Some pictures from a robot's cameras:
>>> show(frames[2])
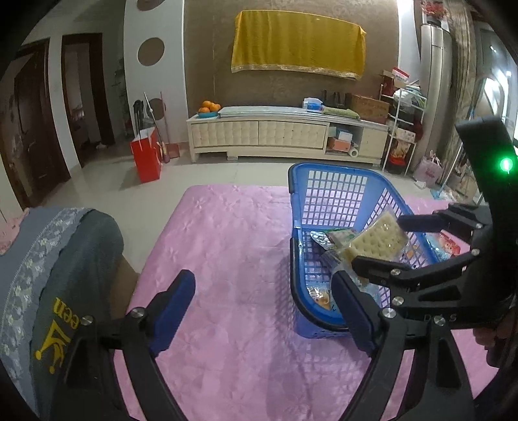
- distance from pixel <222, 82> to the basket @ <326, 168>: 6 ft
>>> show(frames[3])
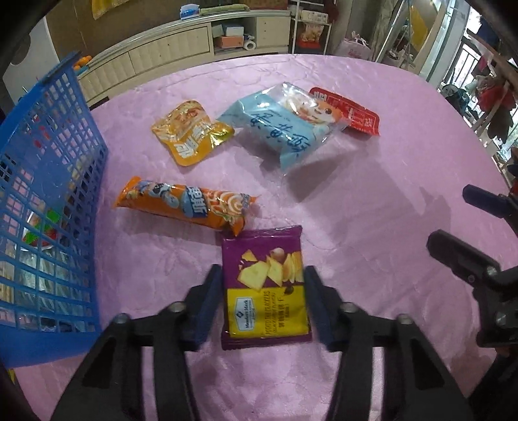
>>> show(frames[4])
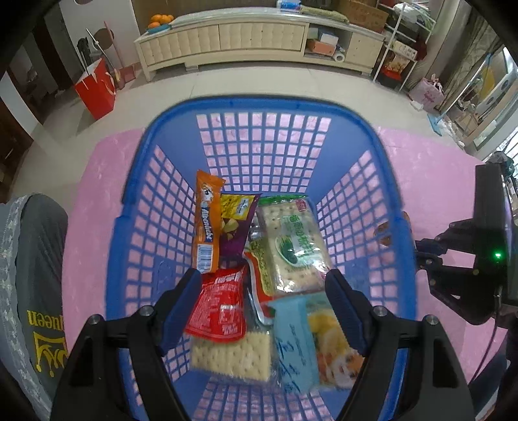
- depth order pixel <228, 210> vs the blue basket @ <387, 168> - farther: pixel <228, 210>
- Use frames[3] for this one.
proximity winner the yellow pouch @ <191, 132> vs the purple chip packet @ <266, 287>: the purple chip packet
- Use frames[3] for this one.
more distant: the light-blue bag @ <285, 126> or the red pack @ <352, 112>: the red pack
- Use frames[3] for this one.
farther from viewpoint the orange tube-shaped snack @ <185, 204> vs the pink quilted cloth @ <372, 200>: the pink quilted cloth
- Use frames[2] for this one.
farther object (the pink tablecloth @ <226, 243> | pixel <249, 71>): pixel <249, 71>
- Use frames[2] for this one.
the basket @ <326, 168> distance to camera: 1 ft
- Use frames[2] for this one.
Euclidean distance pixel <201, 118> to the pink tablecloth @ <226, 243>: 5 ft
